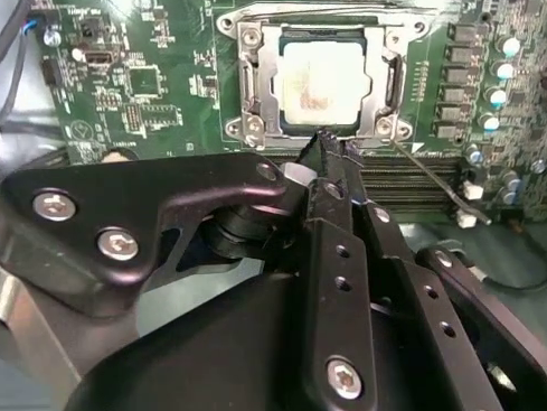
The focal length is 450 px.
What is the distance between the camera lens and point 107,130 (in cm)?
24.9

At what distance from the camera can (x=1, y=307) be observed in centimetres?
7.4

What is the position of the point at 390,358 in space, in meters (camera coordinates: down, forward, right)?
(0.028, 0.080, 0.021)

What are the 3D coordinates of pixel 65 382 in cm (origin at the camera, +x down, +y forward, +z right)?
(2.5, 6.5, -2.9)

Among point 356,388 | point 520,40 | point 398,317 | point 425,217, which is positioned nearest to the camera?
point 356,388

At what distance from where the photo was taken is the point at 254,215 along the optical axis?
108mm

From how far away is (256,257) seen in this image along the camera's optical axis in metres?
0.113

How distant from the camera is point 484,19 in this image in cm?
20.5

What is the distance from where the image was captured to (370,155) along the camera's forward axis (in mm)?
250

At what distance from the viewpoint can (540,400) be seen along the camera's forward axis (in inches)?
3.30

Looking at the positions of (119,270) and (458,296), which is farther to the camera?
(458,296)

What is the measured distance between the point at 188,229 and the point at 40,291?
32mm

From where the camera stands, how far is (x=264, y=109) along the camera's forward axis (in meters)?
0.229

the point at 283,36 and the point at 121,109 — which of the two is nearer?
the point at 283,36

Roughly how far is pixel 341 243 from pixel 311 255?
0.033 ft

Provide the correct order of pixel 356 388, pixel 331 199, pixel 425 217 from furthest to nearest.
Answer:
pixel 425 217, pixel 331 199, pixel 356 388

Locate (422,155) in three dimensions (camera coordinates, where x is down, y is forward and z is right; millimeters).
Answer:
(-29, 248, 85)

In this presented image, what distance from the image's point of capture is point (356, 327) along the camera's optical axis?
0.073 m

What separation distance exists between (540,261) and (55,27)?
284 millimetres

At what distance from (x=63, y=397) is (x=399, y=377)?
0.053m

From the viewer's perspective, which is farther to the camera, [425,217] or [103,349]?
[425,217]

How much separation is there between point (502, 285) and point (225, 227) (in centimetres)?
18.3

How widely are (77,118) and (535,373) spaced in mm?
239
